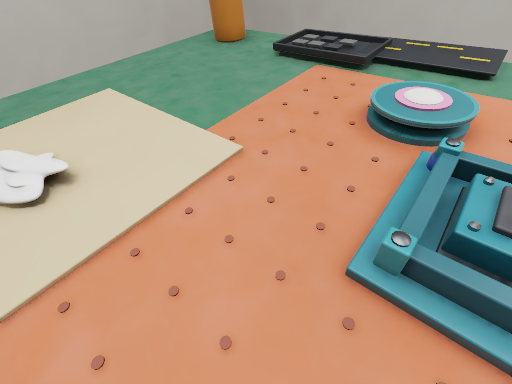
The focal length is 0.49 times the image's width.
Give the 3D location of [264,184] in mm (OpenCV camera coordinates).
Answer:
(9, -8, 278)

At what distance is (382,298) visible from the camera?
0.183 metres

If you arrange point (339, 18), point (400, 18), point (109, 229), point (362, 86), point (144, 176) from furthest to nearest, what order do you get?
point (339, 18) > point (400, 18) > point (362, 86) > point (144, 176) > point (109, 229)

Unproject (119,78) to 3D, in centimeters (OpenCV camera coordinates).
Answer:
(-30.2, -25.1, 57.3)

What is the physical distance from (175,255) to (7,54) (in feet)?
5.305

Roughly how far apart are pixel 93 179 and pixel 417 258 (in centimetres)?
32.1

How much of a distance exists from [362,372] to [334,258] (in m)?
0.077

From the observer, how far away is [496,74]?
45.2 centimetres

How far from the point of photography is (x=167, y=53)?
27.04 inches

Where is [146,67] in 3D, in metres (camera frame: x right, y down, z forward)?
(-0.260, -0.295, 0.615)

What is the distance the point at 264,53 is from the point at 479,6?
130.3cm

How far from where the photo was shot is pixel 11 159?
0.294 m

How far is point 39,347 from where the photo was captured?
0.576ft

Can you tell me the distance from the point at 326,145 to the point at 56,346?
1.021 ft

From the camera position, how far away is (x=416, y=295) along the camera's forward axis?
17.1 cm

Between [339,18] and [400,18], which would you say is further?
[339,18]

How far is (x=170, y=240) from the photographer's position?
23.3 cm

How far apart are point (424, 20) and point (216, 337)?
1817mm

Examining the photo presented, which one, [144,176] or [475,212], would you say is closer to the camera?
[475,212]

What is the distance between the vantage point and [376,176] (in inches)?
10.79

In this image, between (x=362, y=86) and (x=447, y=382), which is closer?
(x=447, y=382)

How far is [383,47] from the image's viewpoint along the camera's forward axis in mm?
538

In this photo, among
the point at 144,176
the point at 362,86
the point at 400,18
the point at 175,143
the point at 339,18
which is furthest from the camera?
the point at 339,18
